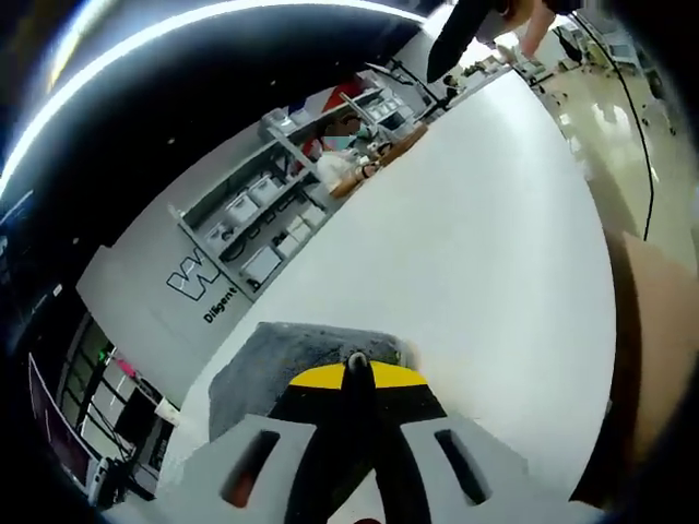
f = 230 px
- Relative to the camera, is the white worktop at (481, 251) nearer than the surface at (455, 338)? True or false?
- False.
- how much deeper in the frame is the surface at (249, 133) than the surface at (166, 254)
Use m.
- Roughly 0.80 m.
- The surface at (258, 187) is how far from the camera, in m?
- Roughly 2.20 m.
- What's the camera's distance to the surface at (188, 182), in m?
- Roughly 2.33 m.
